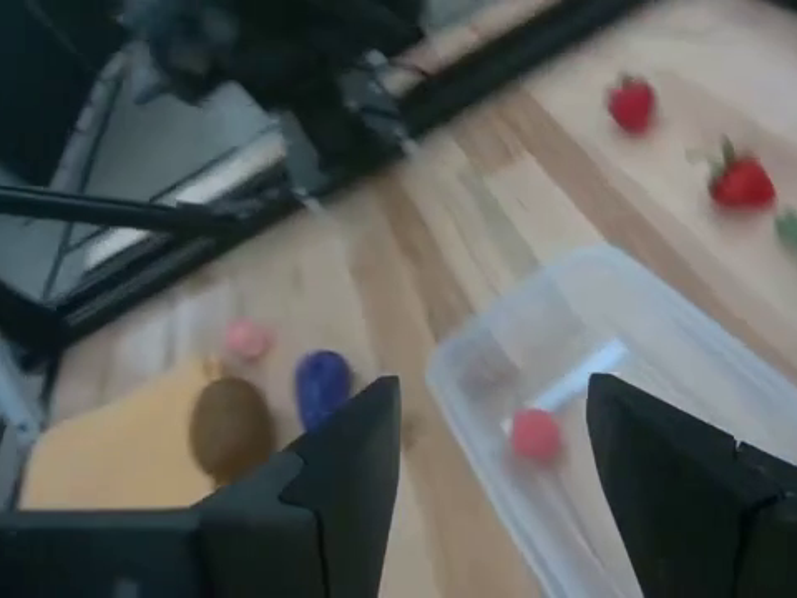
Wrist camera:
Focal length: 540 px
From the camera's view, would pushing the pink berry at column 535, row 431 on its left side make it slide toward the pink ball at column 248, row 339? no
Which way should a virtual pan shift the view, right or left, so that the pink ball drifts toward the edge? right
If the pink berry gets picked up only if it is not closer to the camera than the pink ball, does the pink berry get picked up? no
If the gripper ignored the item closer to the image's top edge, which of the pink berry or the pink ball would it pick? the pink berry
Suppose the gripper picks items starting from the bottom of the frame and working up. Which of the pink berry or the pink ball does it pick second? the pink ball
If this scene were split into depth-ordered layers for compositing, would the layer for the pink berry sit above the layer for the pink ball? yes
